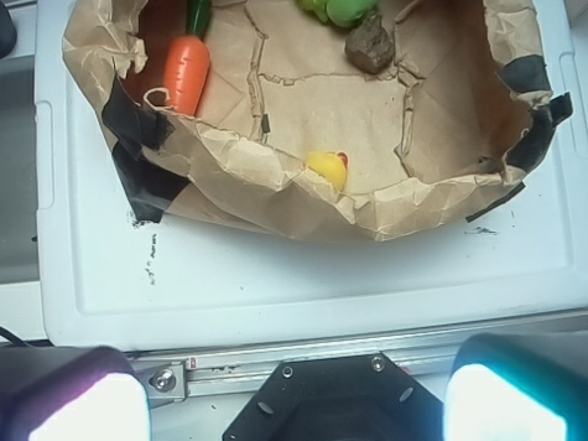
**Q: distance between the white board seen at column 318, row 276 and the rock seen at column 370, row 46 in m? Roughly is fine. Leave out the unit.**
0.17

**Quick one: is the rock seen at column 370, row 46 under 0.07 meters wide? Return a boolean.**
true

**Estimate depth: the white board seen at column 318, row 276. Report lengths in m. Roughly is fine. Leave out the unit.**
0.29

